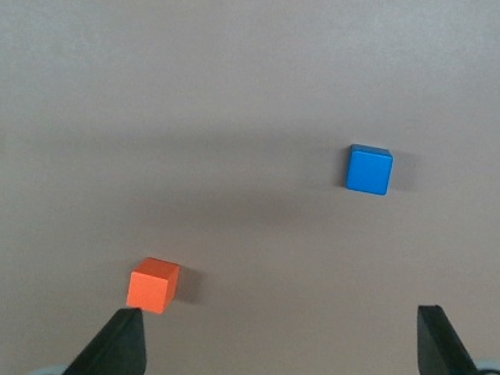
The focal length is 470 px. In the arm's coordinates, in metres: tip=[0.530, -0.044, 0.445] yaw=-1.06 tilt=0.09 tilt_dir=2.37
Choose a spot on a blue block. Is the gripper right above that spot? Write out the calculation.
Blue block: at (371, 164)
Going straight down, the gripper lands at: (330, 141)
Error right in the image ≈ 0.052 m
Error up in the image ≈ -0.021 m
Image right, in the arm's axes = (cos(yaw), sin(yaw)) = (cos(-1.06), sin(-1.06)) = (0.489, -0.872)
Image up, in the arm's axes = (-sin(yaw), cos(yaw)) = (0.872, 0.489)
Move = error right × image right + error up × image up = 0.052 × (0.489, -0.872) + (-0.021) × (0.872, 0.489) = (0.007, -0.056) m
Goal = tip + move = (0.530, -0.044) + (0.007, -0.056) = (0.537, -0.100) m
Distance to move = √(0.007² + (-0.056)²) = 0.056 m
Lined up (within 0.02 m)? 0.056 ≥ 0.02, so no
